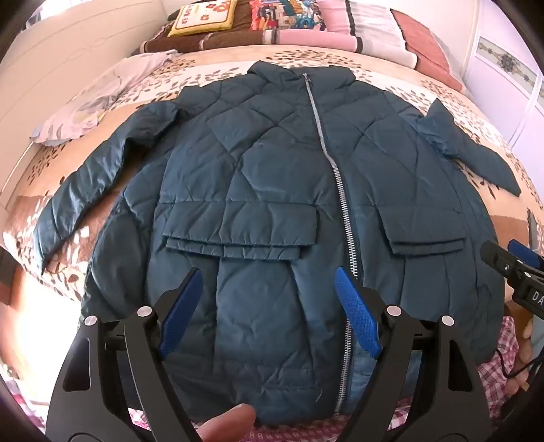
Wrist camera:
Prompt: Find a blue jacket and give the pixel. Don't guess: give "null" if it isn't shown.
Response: 272,189

